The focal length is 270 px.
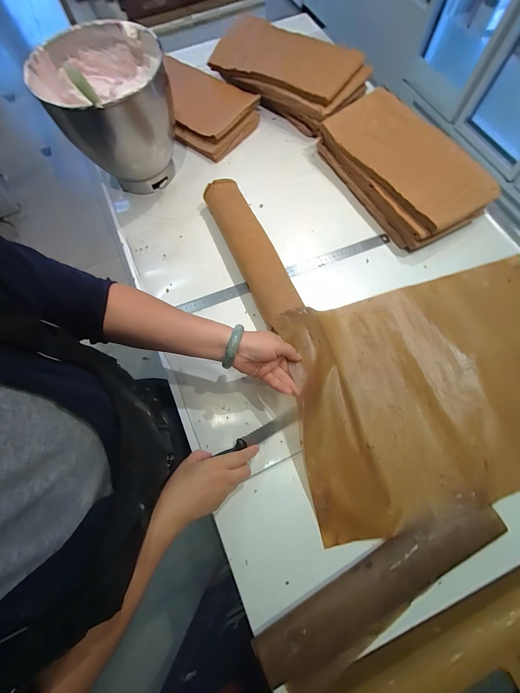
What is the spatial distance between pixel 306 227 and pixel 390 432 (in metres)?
0.47

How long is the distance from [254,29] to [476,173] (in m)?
0.73

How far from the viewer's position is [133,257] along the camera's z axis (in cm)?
62.2

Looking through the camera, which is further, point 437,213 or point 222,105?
point 222,105

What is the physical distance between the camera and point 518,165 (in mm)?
1635

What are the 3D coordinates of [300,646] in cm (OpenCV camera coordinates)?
(5.6, 41.4, 35.9)

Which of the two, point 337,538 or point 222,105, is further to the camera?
point 222,105

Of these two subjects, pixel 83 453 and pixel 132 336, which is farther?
pixel 132 336

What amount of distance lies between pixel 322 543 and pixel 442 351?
40.6 centimetres

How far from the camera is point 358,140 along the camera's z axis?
2.074 ft

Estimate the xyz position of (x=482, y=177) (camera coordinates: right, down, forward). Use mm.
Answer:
(471, -357, 572)

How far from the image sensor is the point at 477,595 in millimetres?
396

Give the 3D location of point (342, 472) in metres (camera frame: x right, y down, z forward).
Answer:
(0.136, 0.207, 0.433)

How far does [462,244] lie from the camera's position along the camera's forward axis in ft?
2.08

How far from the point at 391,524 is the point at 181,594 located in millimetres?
1203

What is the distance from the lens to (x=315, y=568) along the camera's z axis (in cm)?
40.7

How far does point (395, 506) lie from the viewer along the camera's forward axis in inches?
16.54

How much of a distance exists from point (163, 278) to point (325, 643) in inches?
26.72

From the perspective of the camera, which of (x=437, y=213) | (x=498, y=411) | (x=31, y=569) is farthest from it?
(x=437, y=213)

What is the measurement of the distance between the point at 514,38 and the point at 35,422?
2707mm

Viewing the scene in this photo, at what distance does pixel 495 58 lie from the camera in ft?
5.26

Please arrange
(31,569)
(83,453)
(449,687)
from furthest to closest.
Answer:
(449,687), (83,453), (31,569)

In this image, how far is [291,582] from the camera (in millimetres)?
403
